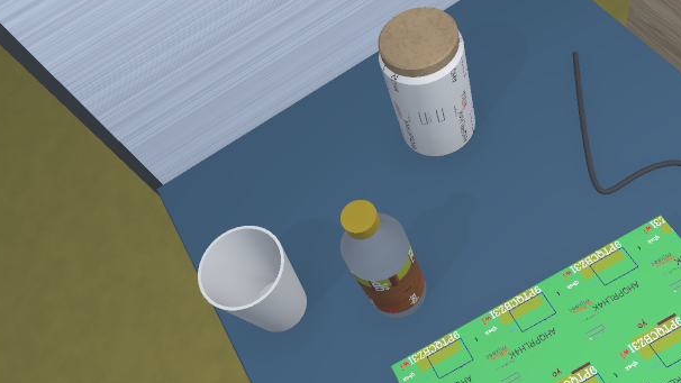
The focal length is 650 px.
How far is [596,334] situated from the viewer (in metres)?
0.541

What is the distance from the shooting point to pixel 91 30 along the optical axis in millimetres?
723

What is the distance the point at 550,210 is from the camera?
2.173ft

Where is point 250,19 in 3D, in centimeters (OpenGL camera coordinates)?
(-10.9, 20.8, -81.0)

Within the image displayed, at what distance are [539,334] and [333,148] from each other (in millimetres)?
335

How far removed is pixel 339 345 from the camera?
0.652m

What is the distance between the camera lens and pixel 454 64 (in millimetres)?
618

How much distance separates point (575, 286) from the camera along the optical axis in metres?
0.565

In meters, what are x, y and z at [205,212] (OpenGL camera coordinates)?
(-0.159, -0.026, -0.779)

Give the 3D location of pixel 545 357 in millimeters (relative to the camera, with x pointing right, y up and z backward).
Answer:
(175, -142, -543)

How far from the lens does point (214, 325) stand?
5.689ft

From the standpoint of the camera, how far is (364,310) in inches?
26.13

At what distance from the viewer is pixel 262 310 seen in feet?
1.974
